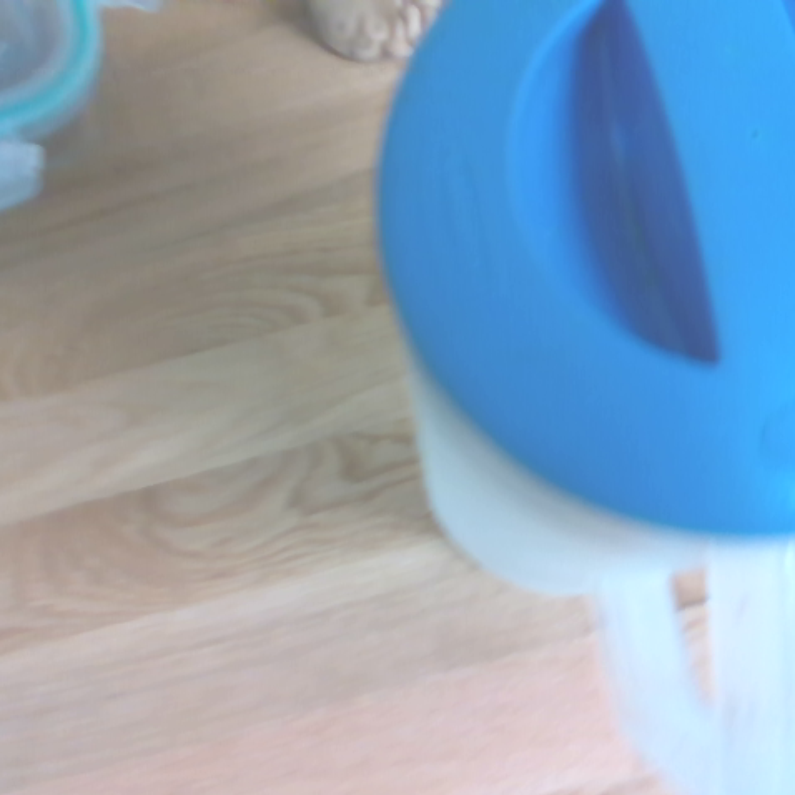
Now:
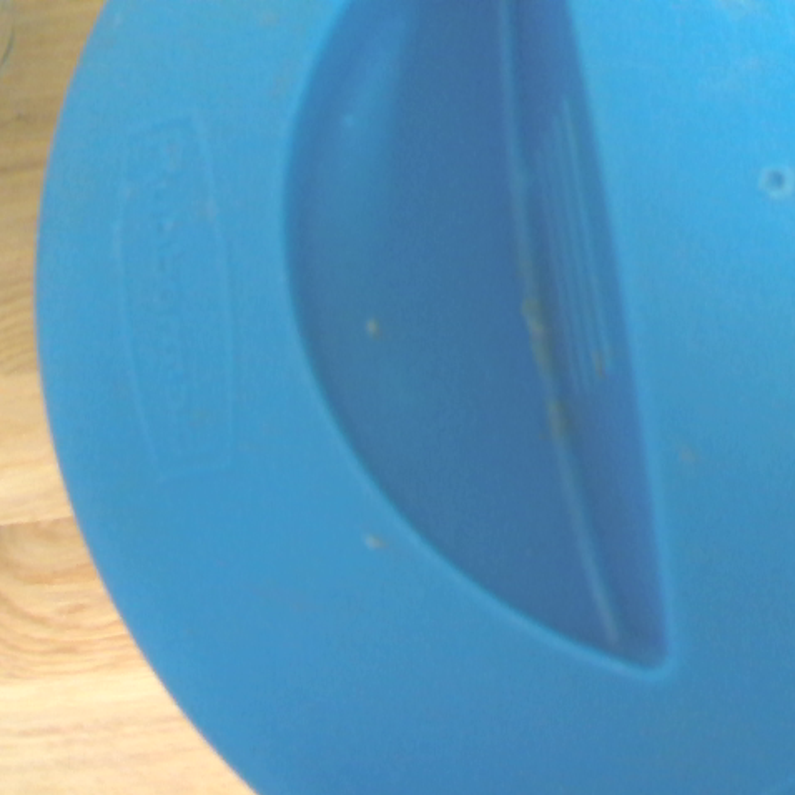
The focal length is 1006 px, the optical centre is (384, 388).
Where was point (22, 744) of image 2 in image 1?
[195, 655]
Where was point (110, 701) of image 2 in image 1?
[260, 611]
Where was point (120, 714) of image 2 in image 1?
[269, 620]
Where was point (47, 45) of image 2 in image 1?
[127, 108]
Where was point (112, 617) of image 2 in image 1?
[250, 546]
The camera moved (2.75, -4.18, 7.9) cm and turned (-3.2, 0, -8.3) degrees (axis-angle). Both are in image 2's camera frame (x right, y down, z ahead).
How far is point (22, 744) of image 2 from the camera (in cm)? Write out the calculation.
Same point in image 1: (195, 655)
Lens distortion: small
Corrected for the turn = (195, 655) rotated by (3.2, 0, 8.3) degrees = (165, 566)
Parallax in y = 566 - 744 = -178 px
Pixels from centre = 566 - 388 = 178 px
Depth = (focal length * move down - pixels from centre * move ahead) / parallax = (1006 * (-4.18) - 178 * 7.9) / (-178) = (-4205.08 - 1406.2) / (-178) = -5611.28 / (-178) = 31.5 cm
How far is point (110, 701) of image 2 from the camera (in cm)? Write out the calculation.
Same point in image 1: (260, 611)
Lens distortion: small
Corrected for the turn = (260, 611) rotated by (3.2, 0, 8.3) degrees = (235, 533)
Parallax in y = 533 - 701 = -168 px
Pixels from centre = 533 - 388 = 145 px
Depth = (focal length * move down - pixels from centre * move ahead) / parallax = (1006 * (-4.18) - 145 * 7.9) / (-168) = (-4205.08 - 1145.5) / (-168) = -5350.58 / (-168) = 31.8 cm
